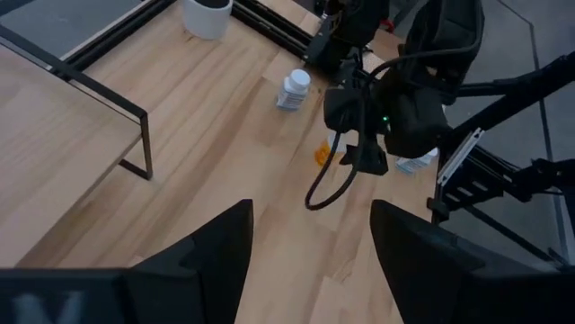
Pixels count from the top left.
gripper aperture needed for the white bottle at column 292, row 94?
a: 0.049m
b: 0.105m
a
Between the white bottle at column 292, row 94 and the white cap at column 300, row 79, how far is it?
a: 0.058m
b: 0.020m
c: 0.012m
d: 0.034m
d
Figure out the length of the white bottle at column 292, row 94.
a: 0.179m
b: 0.385m
c: 0.828m
d: 0.083m
d
i need the depth for the white cap at column 300, row 79
a: 0.288m
b: 0.552m
c: 0.151m
b
